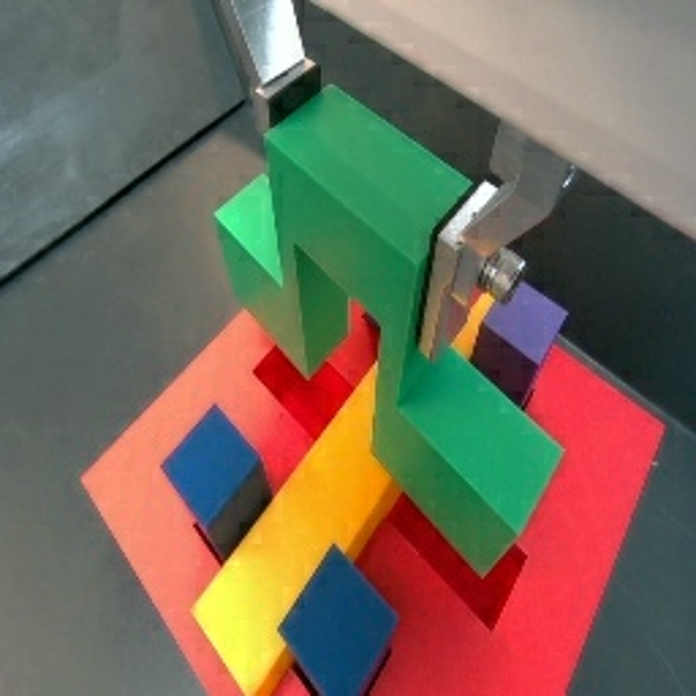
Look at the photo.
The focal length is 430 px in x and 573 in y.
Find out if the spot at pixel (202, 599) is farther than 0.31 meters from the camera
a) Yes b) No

b)

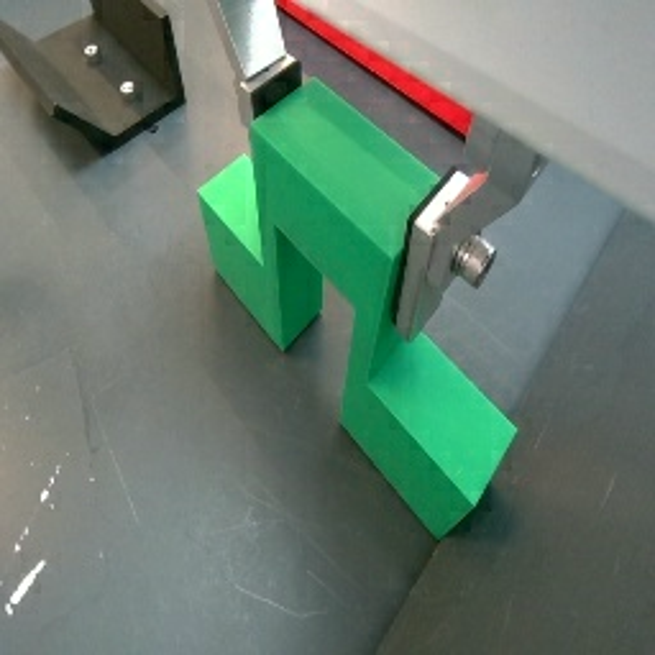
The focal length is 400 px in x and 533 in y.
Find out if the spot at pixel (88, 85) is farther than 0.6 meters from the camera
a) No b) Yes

a)

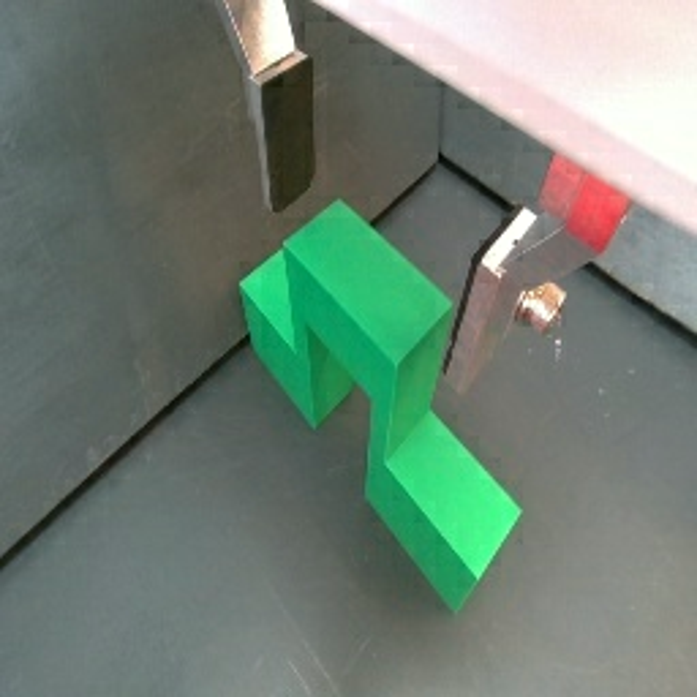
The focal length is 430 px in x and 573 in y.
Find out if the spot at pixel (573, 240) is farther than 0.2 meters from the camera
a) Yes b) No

b)

